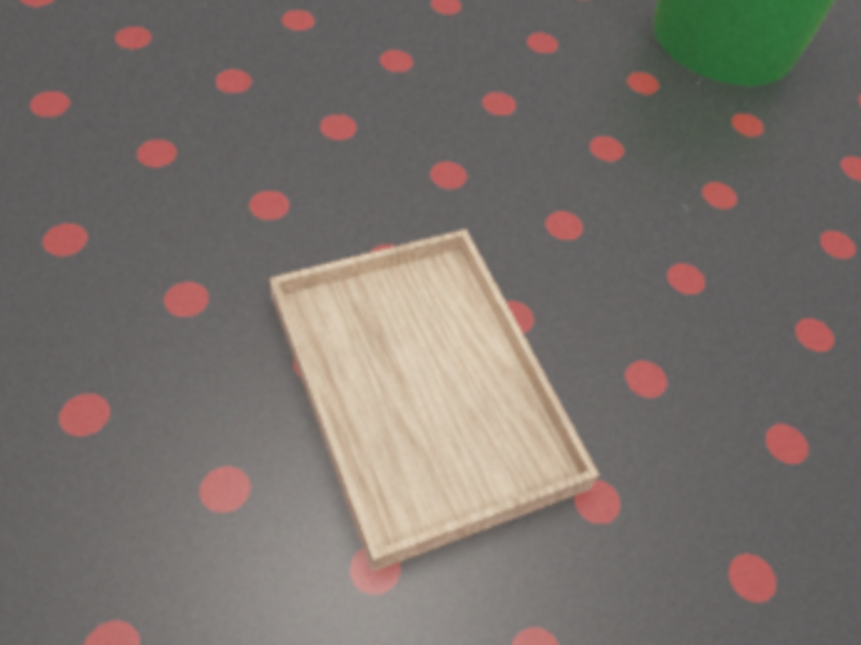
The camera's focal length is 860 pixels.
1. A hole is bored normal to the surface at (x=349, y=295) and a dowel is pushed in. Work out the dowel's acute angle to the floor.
Approx. 90°.
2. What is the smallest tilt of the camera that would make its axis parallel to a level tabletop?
Approx. 55°.
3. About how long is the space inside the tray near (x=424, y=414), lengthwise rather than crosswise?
Approx. 10.0 cm.
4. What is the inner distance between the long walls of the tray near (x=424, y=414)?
Approx. 6.9 cm.
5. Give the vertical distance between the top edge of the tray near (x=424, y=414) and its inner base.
Approx. 0.8 cm.
